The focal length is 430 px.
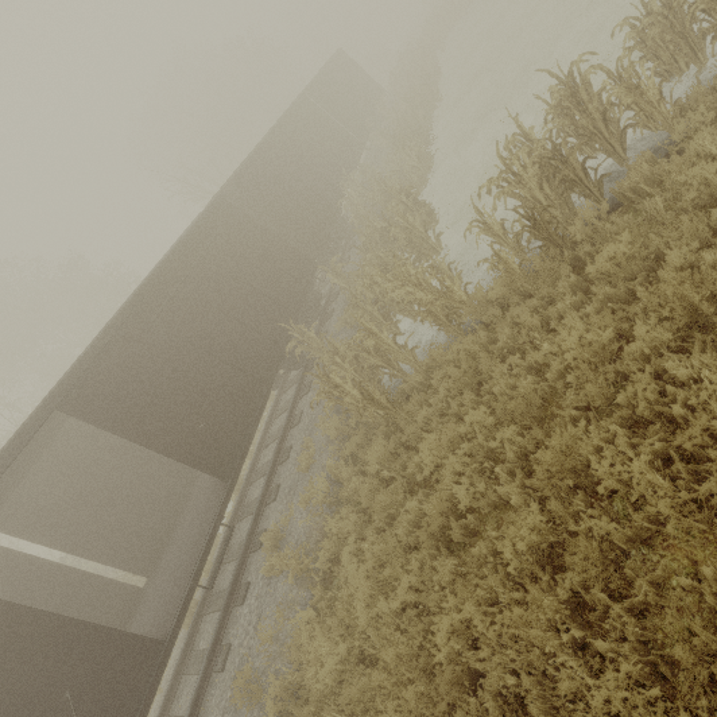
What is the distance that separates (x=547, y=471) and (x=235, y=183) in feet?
42.1

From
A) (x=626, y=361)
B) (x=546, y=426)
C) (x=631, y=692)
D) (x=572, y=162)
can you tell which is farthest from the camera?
(x=572, y=162)

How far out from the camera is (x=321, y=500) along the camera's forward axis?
864 centimetres

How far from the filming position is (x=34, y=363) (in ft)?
104

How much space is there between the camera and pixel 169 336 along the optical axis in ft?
32.6

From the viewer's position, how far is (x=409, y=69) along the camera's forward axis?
88.0 feet

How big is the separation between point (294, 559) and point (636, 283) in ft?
22.9

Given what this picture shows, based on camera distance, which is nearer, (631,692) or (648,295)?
(631,692)

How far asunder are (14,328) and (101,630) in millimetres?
30788

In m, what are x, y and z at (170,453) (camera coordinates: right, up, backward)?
(-3.66, -1.84, -8.74)

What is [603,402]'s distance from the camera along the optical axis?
15.7ft

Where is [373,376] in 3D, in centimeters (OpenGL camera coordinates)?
(39, -41, -1033)

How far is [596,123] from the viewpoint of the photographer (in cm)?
660

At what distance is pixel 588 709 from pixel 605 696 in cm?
46

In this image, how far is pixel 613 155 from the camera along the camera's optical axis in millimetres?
6773

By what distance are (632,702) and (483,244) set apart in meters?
8.65

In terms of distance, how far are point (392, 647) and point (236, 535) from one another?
700cm

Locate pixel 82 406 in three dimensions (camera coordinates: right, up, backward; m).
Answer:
(-5.03, -0.85, -8.23)

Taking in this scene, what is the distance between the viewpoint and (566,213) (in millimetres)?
6993

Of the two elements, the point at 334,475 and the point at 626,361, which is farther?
the point at 334,475

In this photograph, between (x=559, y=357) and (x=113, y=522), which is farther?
(x=113, y=522)

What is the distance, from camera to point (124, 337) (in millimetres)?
9293

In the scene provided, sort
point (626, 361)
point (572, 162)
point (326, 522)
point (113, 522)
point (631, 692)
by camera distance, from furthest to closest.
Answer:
point (113, 522) > point (326, 522) > point (572, 162) > point (626, 361) > point (631, 692)
